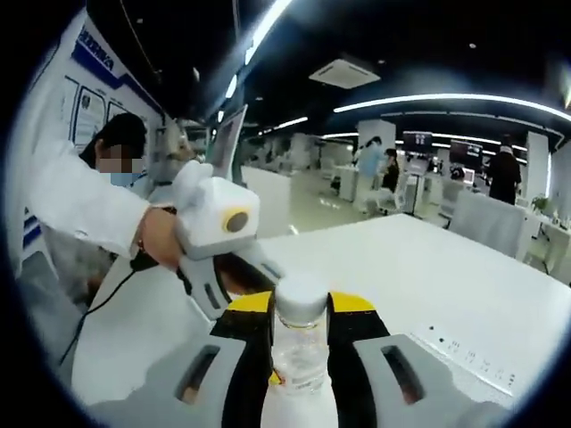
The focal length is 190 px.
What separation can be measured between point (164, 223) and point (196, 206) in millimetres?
77

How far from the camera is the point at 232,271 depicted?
197 mm

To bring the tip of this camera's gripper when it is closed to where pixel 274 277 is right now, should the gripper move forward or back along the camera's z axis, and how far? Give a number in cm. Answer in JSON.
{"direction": "forward", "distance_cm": 6.0}

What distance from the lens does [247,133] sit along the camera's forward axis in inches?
186.56

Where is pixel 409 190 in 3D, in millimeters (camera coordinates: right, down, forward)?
(2093, -319, 3031)

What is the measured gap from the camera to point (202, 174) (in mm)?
151

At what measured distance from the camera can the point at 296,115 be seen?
4708 millimetres

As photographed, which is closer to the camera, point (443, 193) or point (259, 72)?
point (443, 193)

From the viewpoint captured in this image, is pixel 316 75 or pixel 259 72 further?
pixel 259 72

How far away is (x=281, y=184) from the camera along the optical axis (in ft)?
6.718

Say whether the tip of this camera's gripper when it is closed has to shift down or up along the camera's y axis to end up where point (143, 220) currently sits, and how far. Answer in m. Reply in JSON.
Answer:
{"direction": "up", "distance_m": 0.039}

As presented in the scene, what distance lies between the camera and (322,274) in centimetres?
40.0

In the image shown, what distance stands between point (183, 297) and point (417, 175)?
139.41 inches

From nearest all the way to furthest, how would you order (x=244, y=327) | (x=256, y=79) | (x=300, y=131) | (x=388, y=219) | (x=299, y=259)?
(x=244, y=327)
(x=299, y=259)
(x=388, y=219)
(x=256, y=79)
(x=300, y=131)

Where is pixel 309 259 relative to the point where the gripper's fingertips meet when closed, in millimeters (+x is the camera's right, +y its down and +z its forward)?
(21, 75, 338)

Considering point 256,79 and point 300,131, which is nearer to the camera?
point 256,79

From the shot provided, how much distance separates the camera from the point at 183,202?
0.147 meters

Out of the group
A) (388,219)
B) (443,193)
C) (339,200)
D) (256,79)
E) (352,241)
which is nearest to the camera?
(352,241)

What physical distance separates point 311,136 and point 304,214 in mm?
2531

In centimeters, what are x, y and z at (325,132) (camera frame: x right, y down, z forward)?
(78.7, -205.6, 484.3)

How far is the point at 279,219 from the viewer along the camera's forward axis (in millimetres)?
2100

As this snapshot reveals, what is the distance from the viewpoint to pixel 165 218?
0.180m

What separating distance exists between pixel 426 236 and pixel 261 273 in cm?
66.6

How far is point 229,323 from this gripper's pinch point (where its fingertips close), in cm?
7.3

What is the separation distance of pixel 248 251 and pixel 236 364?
0.513 ft

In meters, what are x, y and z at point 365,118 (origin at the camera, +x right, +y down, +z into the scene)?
(1.962, -2.549, 4.701)

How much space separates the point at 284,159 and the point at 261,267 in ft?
16.409
